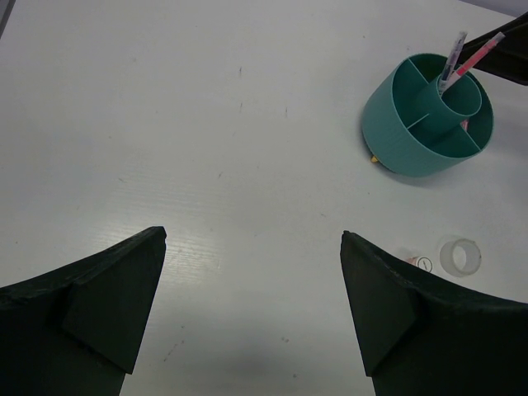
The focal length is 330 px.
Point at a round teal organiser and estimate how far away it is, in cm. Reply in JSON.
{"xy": [421, 152], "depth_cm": 38.2}
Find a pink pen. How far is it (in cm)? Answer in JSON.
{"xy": [484, 49], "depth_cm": 35.1}
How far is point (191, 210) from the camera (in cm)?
38.9
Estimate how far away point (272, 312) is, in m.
0.379
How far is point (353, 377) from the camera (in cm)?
37.9
